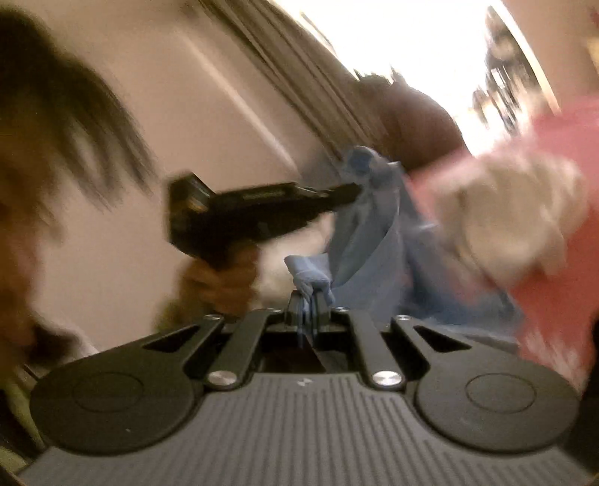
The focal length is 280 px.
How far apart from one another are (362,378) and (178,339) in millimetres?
56

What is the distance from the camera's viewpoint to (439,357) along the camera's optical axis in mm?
63

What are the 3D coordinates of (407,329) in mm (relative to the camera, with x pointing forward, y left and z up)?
(82, -33, -25)

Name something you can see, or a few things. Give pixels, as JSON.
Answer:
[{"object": "light blue garment", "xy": [378, 231]}, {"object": "pink flowered bedspread", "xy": [562, 149]}]

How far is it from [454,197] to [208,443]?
0.68 meters

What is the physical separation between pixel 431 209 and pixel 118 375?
0.70 meters

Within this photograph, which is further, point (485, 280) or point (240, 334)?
point (485, 280)

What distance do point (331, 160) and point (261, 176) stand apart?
20.68 inches

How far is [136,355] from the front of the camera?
0.06 metres

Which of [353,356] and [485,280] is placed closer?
[353,356]

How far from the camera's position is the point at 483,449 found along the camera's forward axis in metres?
0.03

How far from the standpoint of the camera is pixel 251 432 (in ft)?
0.14

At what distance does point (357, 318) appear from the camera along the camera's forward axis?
0.09 meters

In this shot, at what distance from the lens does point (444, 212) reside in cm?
60.4

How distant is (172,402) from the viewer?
4.7cm

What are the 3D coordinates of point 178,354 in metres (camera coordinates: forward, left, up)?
(0.065, 0.034, -0.028)

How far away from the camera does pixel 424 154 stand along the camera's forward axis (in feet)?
4.16

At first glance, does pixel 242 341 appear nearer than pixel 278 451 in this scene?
No
